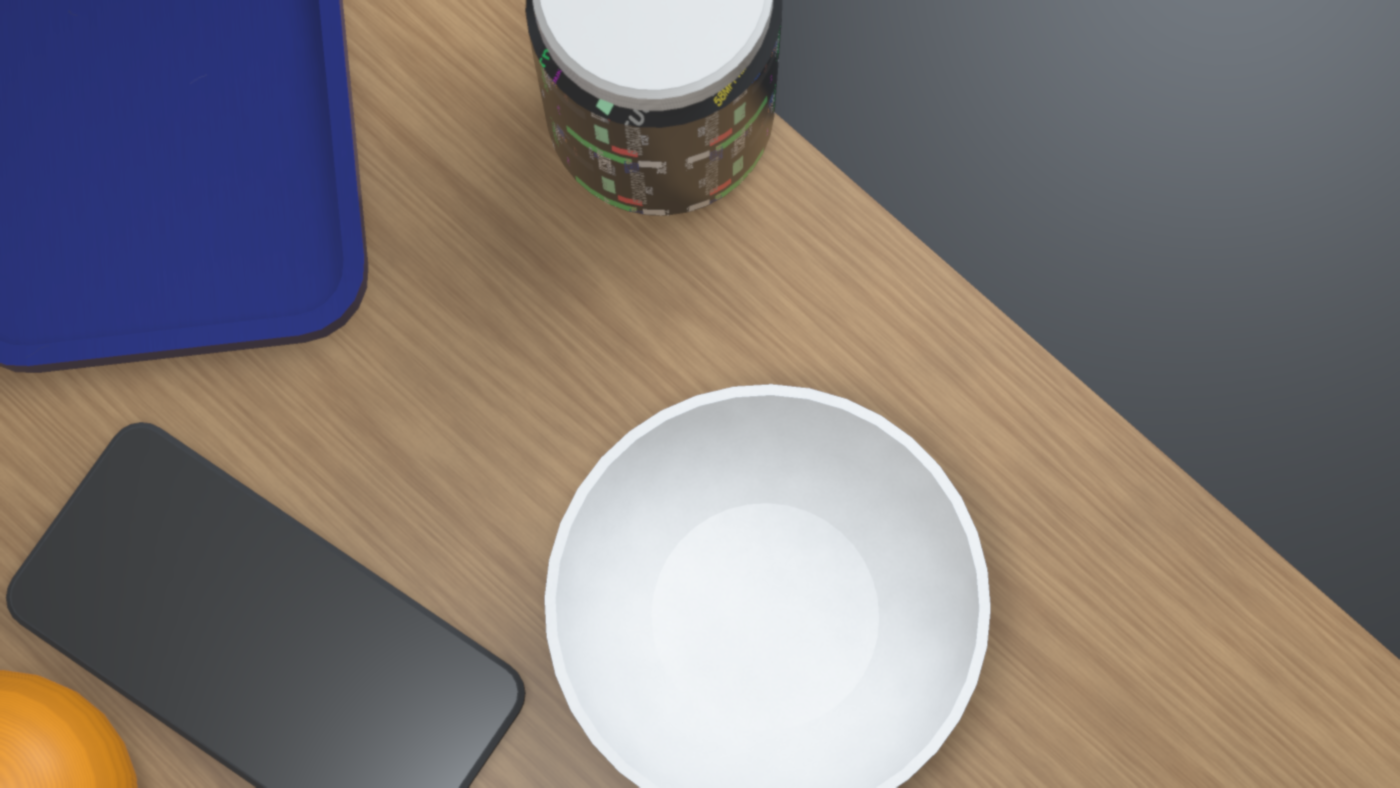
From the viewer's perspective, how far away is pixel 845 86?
89.7 cm

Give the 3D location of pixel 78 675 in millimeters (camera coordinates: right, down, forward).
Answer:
(-183, 83, 864)

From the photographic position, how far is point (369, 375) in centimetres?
88.0

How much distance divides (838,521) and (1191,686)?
0.12 meters

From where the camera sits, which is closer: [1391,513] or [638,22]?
[638,22]

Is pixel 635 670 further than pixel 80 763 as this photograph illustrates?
Yes

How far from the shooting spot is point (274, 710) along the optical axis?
854 mm

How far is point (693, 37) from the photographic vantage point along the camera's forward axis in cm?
77.0

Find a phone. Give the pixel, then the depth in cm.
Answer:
(256, 631), 85.8 cm

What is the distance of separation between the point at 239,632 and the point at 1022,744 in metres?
0.23

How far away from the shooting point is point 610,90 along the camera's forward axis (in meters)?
0.77

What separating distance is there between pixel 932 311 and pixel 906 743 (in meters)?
0.14

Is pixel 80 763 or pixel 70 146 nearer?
pixel 80 763

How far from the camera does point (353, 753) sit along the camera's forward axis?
851 millimetres

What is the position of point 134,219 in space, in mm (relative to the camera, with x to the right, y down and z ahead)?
(-171, -53, 886)

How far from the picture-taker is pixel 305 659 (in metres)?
0.86

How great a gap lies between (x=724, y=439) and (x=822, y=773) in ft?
0.33

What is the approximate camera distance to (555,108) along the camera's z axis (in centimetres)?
82.0
